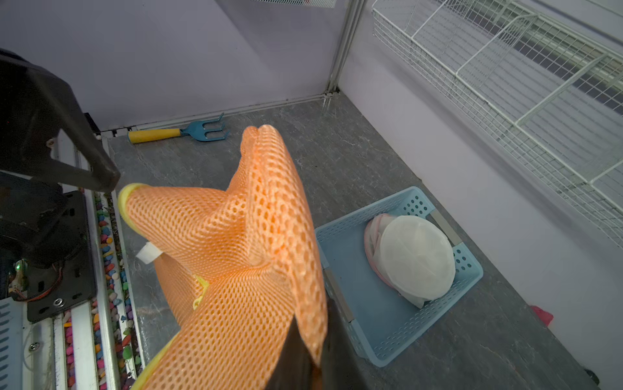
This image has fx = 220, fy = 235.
Q: I want to know how far the blue rake near (179,133) is from the surface at (480,347). Give it in cm. Number only.
A: 78.7
Q: I want to know how far the surface at (458,175) is from the surface at (296,20). Give it in cm. Number only.
A: 57.8
Q: I want to know how far the surface at (275,235) is from the surface at (433,185). Give it in cm. Number only.
A: 64.7
Q: I want to know how far the surface at (100,283) is from the surface at (109,27). Give it in cm. Number only.
A: 43.6
Q: I want to know how far the blue rake near (179,133) is from the camera. Give it in cm. Number only.
A: 53.1
Q: Is the surface at (100,283) more distant from the camera than 62 centimetres?
A: no
Q: Quick sanity check: the surface at (109,27) more than 24 centimetres out from the camera?
A: yes
